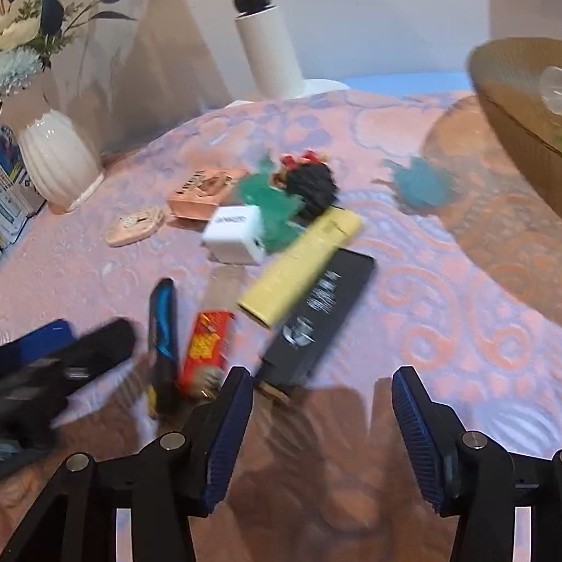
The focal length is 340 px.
Question: If you're looking at the black lighter at (318, 316) in the image and want to look at the white ribbed vase next, which way do you shift your gaze, left or right?
Answer: left

Question: Suppose the lens is sharp at the distance of the black-and-blue lighter at (163, 333). Is the white ribbed vase blurry from being behind the focus or in front of the focus?
Answer: behind the focus

Question: From the camera's view, which way should the white ribbed vase be slid if it is meant to get closer to the black lighter at (318, 316) sideways: right or left?
Answer: right

Question: Is the sign of range_to(the white ribbed vase) minus range_to(the black-and-blue lighter at (163, 333)) negative or positive?
Answer: positive

